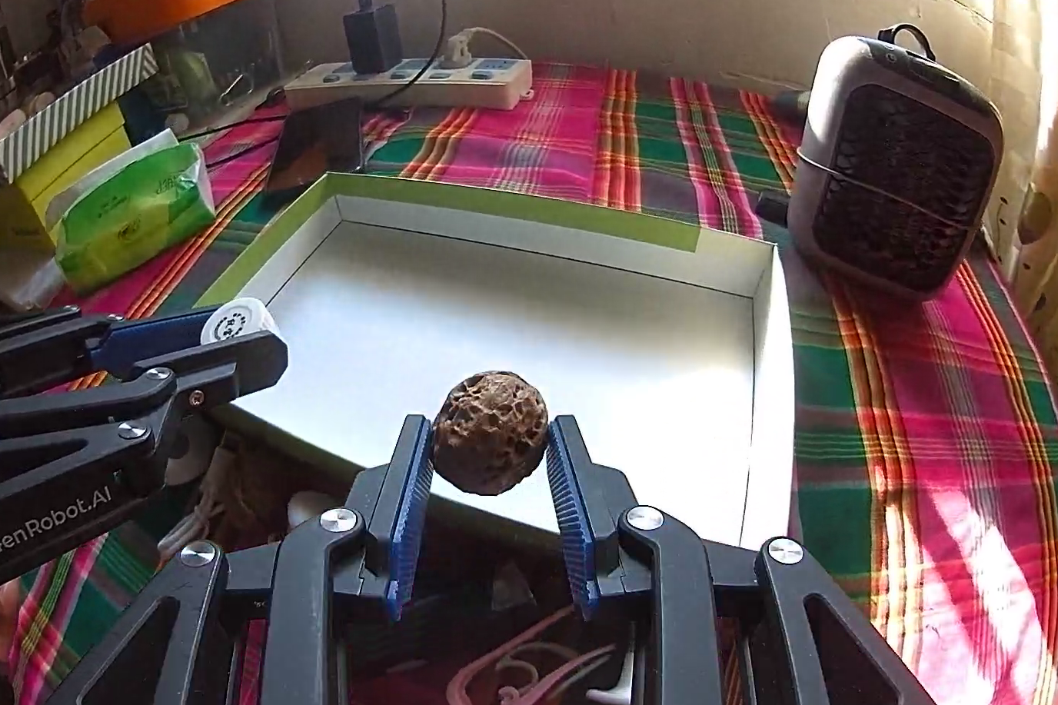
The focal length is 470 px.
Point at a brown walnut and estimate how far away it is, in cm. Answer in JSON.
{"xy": [490, 443], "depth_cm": 10.5}
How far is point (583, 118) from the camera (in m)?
0.365
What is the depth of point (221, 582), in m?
0.060
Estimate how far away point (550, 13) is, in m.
0.453
